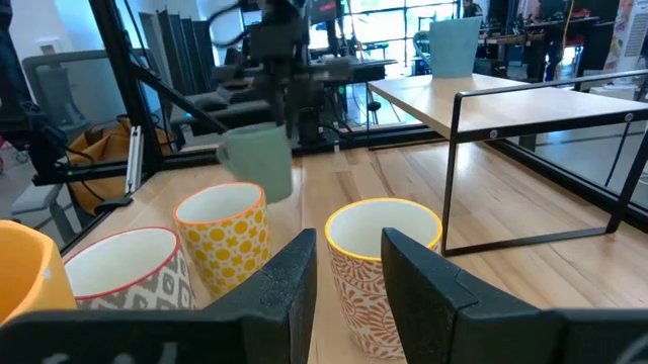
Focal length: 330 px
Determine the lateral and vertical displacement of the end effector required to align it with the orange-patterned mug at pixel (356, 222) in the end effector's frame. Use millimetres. 18 mm right / 73 mm down
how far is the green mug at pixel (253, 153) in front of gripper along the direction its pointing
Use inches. 12.2 in
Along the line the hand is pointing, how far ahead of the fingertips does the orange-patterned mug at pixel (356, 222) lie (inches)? 6.0 in
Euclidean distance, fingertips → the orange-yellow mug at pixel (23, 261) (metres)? 0.103 m
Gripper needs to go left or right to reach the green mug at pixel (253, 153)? Left
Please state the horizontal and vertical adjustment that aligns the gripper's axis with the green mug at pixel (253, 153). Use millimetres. 99 mm left / 54 mm down
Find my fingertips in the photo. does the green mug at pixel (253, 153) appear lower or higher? Higher
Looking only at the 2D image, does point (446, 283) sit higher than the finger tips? No
